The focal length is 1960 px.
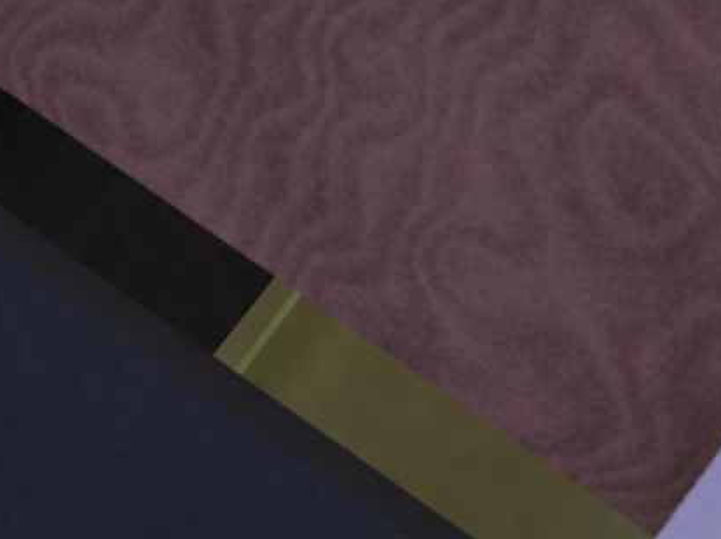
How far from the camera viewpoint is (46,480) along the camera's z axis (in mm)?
298

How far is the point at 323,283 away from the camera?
0.260m

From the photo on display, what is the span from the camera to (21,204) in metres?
0.413

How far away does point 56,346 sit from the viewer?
28.6cm

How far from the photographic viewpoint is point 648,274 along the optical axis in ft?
0.779

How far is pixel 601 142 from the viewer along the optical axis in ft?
0.764

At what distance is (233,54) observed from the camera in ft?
0.824
